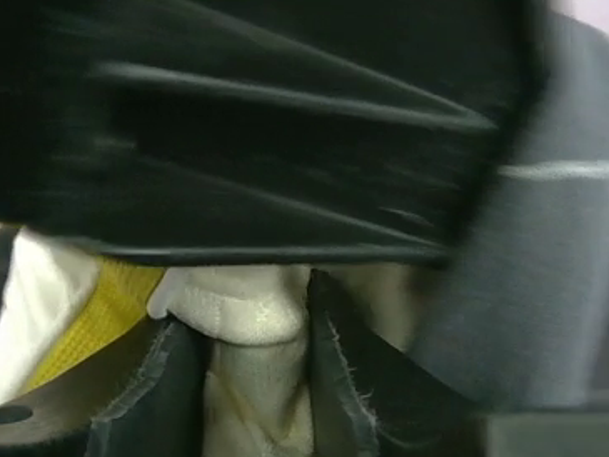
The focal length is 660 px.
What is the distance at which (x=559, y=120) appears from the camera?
8.8cm

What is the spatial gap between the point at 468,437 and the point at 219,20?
0.048 meters

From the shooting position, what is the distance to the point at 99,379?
8.8cm

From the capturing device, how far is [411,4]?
7.0cm

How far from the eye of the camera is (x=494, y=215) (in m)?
0.090

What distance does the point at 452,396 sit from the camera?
8.4cm

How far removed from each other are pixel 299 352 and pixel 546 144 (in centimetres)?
6.3

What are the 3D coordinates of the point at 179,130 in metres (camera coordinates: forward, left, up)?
(0.071, 0.014, 0.011)

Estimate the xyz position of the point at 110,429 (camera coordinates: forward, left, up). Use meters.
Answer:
(0.068, 0.020, -0.021)

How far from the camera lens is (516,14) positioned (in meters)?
0.075

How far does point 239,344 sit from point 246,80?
0.064 meters

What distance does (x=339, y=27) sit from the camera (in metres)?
0.069

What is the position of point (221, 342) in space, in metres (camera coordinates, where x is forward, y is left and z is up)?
(0.122, 0.015, -0.021)

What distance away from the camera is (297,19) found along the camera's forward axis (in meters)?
0.068

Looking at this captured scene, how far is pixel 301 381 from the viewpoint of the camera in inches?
5.19
